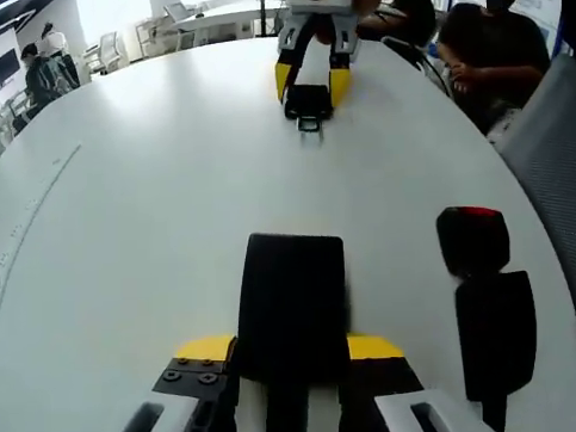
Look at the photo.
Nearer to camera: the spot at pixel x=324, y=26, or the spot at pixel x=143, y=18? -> spot at pixel x=324, y=26
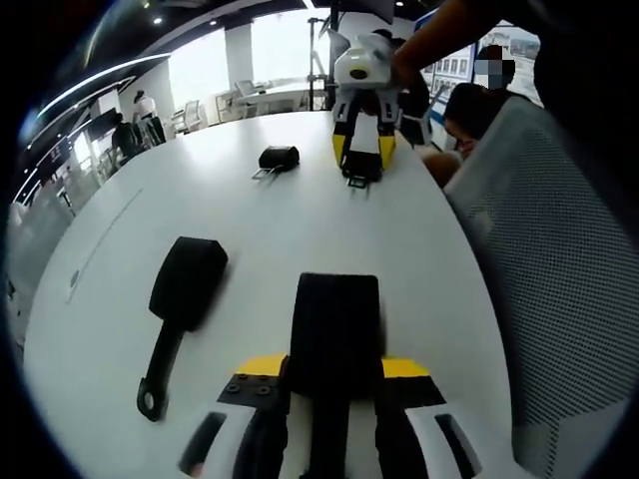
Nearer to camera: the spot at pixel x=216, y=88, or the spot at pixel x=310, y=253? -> spot at pixel x=310, y=253
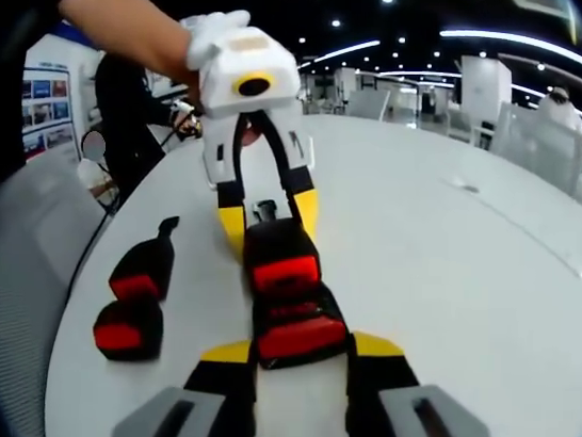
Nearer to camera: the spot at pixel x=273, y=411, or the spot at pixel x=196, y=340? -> spot at pixel x=273, y=411
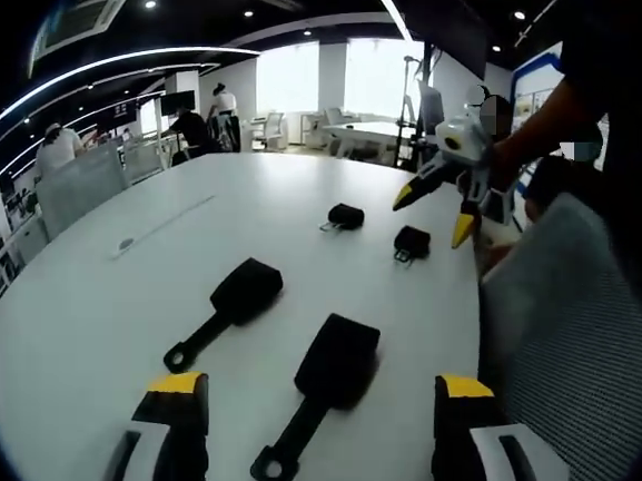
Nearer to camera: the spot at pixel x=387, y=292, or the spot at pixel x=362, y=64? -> spot at pixel x=387, y=292
